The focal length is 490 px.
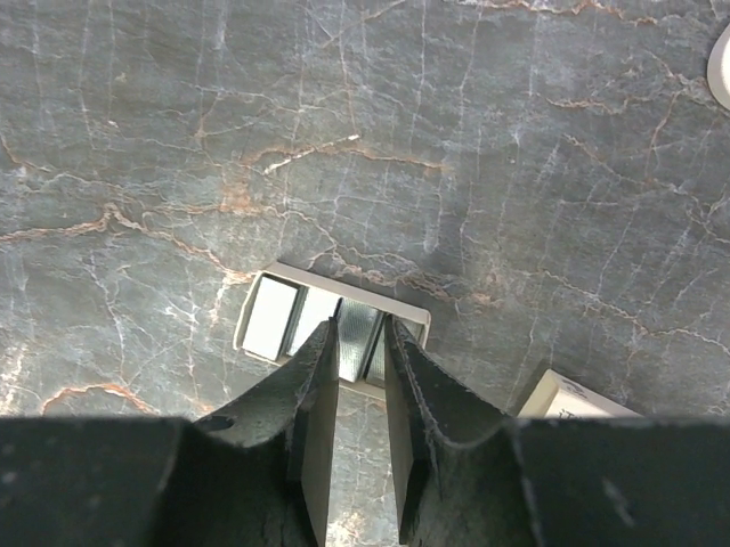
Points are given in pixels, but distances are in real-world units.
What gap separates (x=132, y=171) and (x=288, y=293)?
0.221 ft

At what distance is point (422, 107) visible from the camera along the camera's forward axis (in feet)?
0.493

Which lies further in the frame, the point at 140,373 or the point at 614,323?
the point at 140,373

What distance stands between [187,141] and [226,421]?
0.114 m

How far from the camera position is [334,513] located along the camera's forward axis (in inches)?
7.25

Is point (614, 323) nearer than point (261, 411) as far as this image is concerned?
No

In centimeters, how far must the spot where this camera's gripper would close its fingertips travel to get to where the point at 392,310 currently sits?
1.6

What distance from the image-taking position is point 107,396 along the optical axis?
18.5 cm

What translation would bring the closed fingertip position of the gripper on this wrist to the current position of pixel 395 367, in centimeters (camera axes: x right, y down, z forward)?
(0.8, 0.3, -4.1)

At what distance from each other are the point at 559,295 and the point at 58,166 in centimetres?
17.3

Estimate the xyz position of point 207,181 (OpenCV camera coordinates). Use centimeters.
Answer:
(-5.2, -3.0, 16.3)

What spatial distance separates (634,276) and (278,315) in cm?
11.4

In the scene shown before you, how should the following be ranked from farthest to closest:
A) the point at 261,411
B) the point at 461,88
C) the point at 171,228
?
the point at 171,228 > the point at 461,88 > the point at 261,411

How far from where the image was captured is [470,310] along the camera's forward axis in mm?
162

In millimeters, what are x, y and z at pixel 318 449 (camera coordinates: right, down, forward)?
(-9, 33, 91)

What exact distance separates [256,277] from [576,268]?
104 millimetres

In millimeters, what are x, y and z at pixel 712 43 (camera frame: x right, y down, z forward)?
(98, -65, 138)

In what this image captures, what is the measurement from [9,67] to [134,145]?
1.92 inches

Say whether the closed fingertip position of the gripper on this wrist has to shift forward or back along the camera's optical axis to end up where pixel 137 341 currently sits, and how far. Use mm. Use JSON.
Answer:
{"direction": "forward", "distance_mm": 29}

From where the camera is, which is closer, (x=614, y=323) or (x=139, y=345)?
(x=614, y=323)

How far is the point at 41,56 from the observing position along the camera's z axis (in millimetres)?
161

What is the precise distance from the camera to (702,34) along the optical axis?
0.451ft

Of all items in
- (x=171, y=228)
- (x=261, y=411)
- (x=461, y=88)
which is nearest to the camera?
(x=261, y=411)

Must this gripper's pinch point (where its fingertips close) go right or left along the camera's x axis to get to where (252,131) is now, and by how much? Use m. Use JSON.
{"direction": "left", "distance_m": 0.035}

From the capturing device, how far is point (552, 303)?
158mm

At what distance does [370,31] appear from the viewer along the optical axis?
0.148 metres

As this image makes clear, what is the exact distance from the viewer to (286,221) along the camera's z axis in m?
0.163
